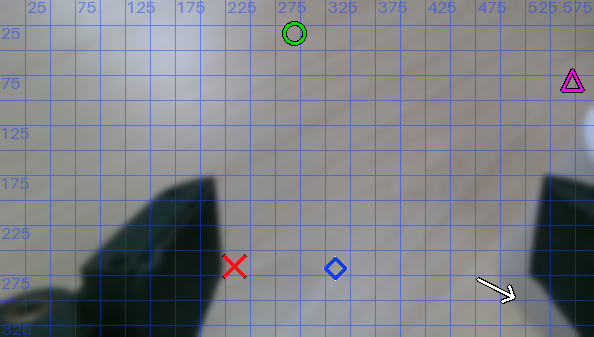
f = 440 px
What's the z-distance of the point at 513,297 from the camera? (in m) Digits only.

0.217

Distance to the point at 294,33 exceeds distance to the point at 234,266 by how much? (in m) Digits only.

0.129

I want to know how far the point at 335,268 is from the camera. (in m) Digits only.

0.231

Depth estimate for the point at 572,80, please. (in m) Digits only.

0.332

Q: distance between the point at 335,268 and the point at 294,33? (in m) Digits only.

0.209

